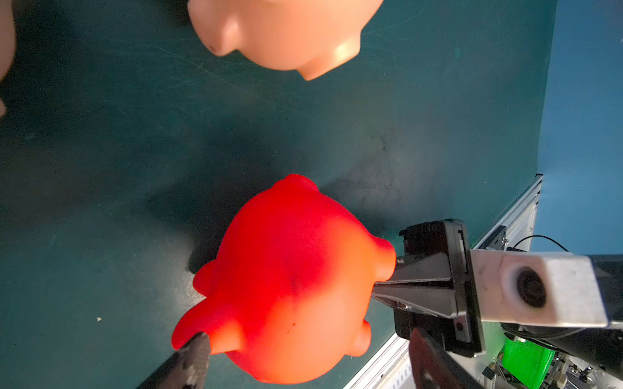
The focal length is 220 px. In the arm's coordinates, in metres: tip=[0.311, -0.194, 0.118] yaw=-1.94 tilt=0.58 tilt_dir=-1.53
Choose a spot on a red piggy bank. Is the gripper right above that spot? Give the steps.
Red piggy bank: at (289, 279)
Where the gripper would land: (298, 311)
Offset right in the picture ~ -0.001 m
Offset up in the picture ~ 0.013 m
Picture right, in the arm's axes = (cos(yaw), sin(yaw)) = (cos(-1.94), sin(-1.94)) = (-0.361, -0.933)
Picture up, in the arm's axes = (-sin(yaw), cos(yaw)) = (0.933, -0.361)
Move = offset right * picture right + offset up * picture up = -0.001 * (-0.361, -0.933) + 0.013 * (0.933, -0.361) = (0.012, -0.004) m
Goal = tip + move = (0.311, -0.194) + (0.012, -0.004) = (0.323, -0.198) m
Length of the move = sqrt(0.012**2 + (-0.004)**2) = 0.013 m
Lined up (within 0.02 m)? 0.013 < 0.02, so yes
